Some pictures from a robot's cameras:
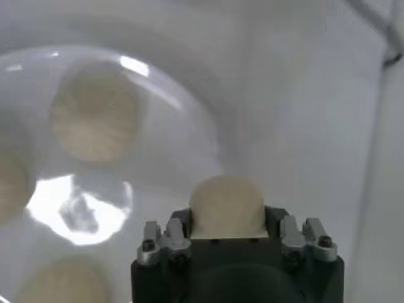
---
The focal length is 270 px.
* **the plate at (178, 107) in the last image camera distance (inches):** 11.5
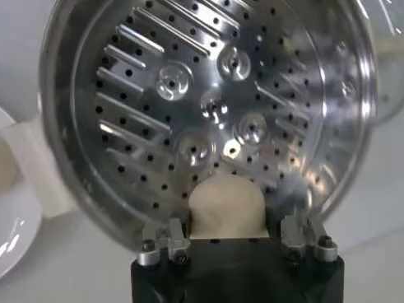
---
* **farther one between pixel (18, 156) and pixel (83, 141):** pixel (83, 141)
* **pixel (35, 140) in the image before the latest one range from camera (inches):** 11.0
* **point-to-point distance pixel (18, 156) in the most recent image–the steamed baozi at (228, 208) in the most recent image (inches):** 6.9
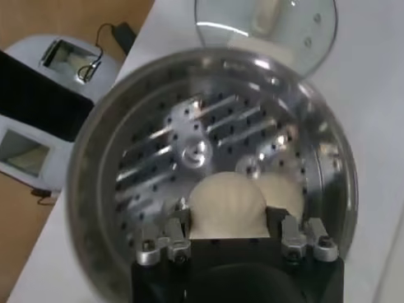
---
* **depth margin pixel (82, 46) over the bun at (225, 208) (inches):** 34.7
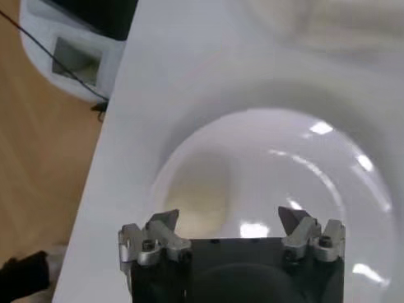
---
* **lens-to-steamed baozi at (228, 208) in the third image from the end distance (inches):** 8.9
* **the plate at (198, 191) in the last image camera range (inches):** 14.2
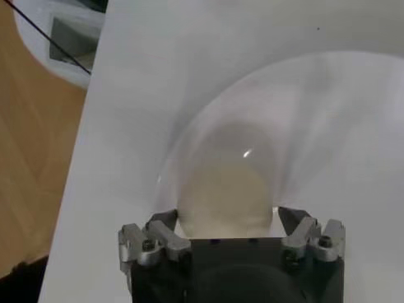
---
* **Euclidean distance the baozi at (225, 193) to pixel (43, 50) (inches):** 35.3
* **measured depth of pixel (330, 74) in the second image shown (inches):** 12.0
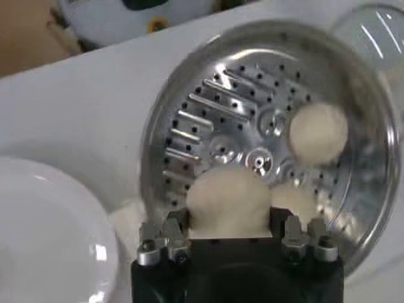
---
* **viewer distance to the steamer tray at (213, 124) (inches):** 13.3
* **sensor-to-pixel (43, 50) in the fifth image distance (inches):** 34.7
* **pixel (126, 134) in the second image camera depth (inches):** 11.4
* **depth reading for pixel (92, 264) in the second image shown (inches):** 17.4
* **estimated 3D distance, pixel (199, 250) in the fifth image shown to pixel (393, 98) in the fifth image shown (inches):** 7.7
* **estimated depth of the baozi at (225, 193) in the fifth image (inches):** 9.3
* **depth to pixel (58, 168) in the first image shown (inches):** 11.2
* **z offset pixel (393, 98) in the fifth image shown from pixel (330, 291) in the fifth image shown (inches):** 3.3
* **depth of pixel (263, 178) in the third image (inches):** 13.0
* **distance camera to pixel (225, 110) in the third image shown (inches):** 14.1
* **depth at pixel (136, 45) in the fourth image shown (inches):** 15.3
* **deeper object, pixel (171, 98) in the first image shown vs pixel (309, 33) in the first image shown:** pixel (309, 33) in the first image shown
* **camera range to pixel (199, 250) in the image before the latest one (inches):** 6.2
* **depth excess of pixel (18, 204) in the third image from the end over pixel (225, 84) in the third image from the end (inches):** 34.4
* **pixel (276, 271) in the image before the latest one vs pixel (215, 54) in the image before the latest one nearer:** pixel (276, 271) in the image before the latest one
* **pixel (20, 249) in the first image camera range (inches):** 10.9
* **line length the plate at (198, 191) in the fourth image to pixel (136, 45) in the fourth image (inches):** 8.7
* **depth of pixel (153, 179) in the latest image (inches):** 13.0
